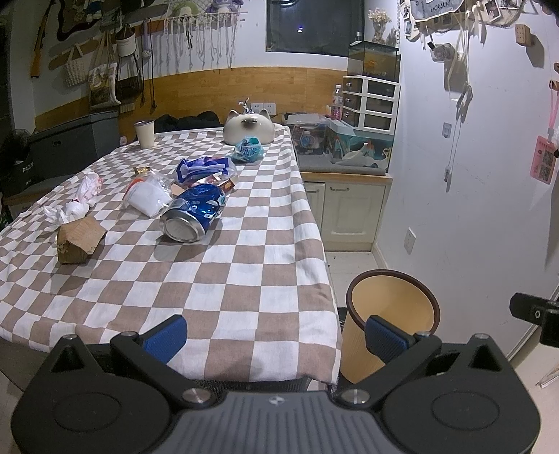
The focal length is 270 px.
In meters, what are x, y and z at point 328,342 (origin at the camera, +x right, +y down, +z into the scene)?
(0.045, 0.104, 0.227)

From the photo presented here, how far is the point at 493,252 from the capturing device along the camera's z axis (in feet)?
1.997

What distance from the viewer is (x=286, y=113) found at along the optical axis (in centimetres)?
170.7

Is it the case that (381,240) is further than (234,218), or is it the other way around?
(381,240)

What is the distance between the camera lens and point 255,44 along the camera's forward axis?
5.041 ft

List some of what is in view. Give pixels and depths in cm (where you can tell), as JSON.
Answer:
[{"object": "cat-shaped ceramic dish", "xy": [248, 129], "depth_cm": 85.0}, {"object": "clear plastic bag", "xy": [147, 197]}, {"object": "white cup", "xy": [144, 134], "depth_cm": 90.0}, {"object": "dented blue can", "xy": [192, 212], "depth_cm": 34.0}, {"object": "brown crumpled carton", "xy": [78, 238], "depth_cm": 28.0}, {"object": "blue wrapper", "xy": [204, 167], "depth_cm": 54.6}]

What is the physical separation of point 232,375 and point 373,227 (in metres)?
1.499

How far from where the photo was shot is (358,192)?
144.4 centimetres

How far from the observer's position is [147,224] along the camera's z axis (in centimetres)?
41.3

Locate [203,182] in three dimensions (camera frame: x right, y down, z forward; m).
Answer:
(-0.148, -0.089, 0.510)

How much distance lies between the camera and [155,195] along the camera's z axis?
1.482 ft

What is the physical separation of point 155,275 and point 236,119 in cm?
69.2

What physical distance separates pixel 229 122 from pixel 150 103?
125.1cm

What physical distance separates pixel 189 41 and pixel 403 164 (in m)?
1.596

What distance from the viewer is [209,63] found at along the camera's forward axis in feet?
5.183

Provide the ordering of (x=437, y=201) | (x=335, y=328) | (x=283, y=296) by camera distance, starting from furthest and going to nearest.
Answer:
(x=437, y=201) > (x=283, y=296) > (x=335, y=328)

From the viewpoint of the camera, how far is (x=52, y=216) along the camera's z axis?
1.252ft

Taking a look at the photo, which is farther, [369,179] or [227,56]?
[227,56]
